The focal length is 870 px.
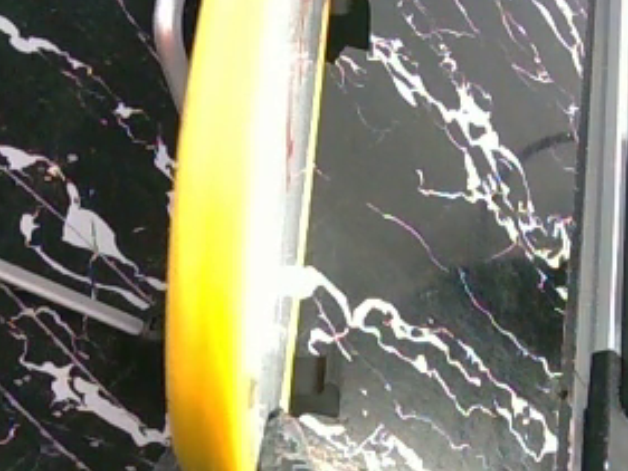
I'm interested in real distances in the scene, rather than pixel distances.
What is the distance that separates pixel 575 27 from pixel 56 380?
44.0 centimetres

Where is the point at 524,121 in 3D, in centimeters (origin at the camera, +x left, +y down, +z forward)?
(-11.0, -5.9, 48.0)

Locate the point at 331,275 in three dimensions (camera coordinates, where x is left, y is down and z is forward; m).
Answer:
(-0.006, 0.016, 0.328)

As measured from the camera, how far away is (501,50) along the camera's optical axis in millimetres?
483

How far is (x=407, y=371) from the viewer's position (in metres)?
0.34

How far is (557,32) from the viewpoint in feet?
1.79

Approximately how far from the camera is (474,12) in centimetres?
47.4

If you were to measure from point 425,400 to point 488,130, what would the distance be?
16.1 cm

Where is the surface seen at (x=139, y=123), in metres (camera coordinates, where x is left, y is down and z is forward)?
(0.056, -0.035, 0.282)

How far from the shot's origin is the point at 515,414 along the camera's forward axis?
39.2cm

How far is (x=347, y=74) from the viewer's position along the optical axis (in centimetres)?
37.3

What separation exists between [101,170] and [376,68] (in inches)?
6.49

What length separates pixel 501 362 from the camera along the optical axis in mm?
396

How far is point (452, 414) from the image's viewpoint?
35.8 centimetres

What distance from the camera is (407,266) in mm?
364

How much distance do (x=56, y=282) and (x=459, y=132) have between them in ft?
0.79
